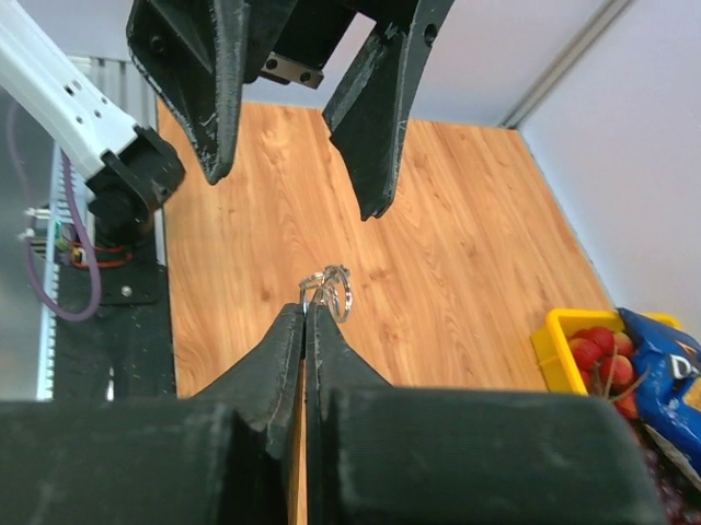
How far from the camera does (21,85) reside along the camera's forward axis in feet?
1.26

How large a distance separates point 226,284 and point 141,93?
33.2 centimetres

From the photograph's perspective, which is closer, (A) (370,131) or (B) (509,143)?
(A) (370,131)

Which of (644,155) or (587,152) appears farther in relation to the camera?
(587,152)

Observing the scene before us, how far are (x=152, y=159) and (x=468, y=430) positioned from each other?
0.48 m

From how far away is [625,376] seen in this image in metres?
0.64

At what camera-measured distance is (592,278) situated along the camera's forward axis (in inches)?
33.05

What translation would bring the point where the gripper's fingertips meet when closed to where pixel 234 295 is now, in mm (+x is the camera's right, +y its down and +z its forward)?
(-121, 23, 416)

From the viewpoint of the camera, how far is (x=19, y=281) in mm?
468

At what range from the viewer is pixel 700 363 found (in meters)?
0.65

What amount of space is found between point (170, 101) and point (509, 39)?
818mm

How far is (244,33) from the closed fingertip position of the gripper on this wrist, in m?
0.09

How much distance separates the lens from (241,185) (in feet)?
2.14

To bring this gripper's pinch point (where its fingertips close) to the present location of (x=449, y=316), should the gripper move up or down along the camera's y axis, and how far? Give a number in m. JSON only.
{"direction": "down", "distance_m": 0.059}

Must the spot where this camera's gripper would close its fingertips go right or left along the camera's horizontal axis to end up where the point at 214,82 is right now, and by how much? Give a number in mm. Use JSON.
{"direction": "left", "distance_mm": 26}

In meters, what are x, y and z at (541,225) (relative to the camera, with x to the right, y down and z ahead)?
(0.335, -0.065, 0.864)

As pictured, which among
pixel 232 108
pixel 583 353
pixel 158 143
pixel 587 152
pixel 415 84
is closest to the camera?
pixel 232 108

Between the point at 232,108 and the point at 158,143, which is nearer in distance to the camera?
the point at 232,108

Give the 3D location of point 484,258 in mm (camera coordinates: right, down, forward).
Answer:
(209, -6, 764)

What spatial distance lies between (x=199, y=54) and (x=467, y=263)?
2.071 ft

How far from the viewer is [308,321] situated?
126 millimetres

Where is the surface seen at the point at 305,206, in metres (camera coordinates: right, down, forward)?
(-0.067, -0.082, 0.678)

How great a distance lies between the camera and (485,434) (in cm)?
3.3

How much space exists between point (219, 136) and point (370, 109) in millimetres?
84

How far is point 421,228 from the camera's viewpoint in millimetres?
745

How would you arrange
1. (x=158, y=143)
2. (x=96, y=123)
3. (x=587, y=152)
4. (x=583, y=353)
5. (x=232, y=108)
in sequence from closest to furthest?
(x=232, y=108) → (x=96, y=123) → (x=158, y=143) → (x=583, y=353) → (x=587, y=152)

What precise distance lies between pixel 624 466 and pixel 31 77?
49.1 centimetres
